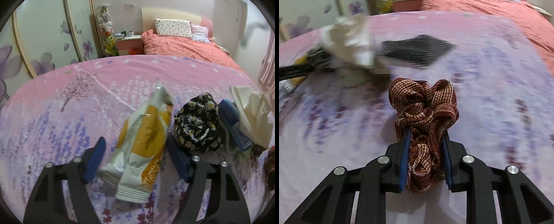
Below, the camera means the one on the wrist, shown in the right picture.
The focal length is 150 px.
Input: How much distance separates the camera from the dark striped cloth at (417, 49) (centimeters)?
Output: About 22.8 centimeters from the camera.
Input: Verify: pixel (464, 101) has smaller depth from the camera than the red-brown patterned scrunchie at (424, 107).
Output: no
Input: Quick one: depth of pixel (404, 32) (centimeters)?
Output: 27.5 centimeters from the camera.
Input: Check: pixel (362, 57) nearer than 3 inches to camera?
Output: no
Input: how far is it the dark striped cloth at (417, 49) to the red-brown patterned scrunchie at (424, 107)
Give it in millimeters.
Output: Estimated: 147 millimeters.
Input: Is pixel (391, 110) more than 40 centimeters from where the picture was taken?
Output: no
